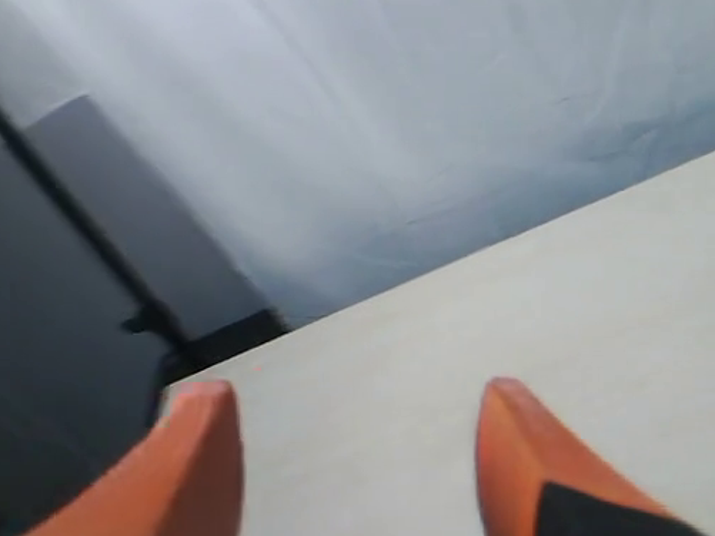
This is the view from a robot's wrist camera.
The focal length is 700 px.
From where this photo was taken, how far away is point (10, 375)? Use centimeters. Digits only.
117.9
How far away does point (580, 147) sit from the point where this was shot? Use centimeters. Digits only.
77.9
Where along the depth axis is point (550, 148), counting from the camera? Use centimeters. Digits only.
77.8
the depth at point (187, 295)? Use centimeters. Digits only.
90.6
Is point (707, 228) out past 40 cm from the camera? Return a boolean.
true
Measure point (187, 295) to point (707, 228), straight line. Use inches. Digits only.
23.6
